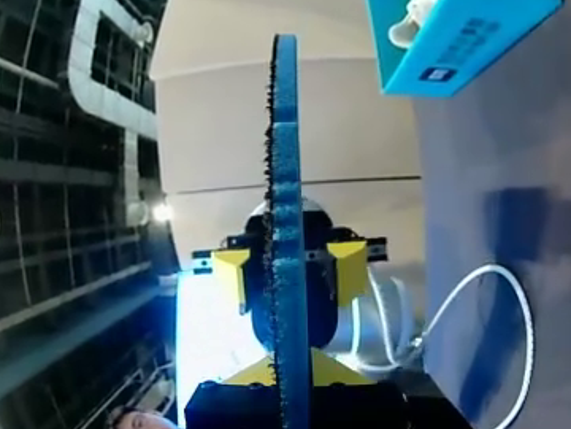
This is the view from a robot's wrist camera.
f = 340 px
**What is the distance between the camera and pixel column 208, row 181?
A. 4.13 metres
B. 1.88 metres**
B. 1.88 metres

**What is the depth value of pixel column 508, row 229?
A. 0.42 metres
B. 0.20 metres
C. 0.29 metres**
A. 0.42 metres

**When you look at this picture and think about how far things are from the camera, which would you say is nearer, pixel column 325, row 186 or pixel column 124, row 29?
A. pixel column 325, row 186
B. pixel column 124, row 29**
A. pixel column 325, row 186

**Guess how far pixel column 57, row 350 is from the lens.
A. 1.93 metres
B. 3.71 metres
C. 1.01 metres
D. 7.12 metres**
B. 3.71 metres

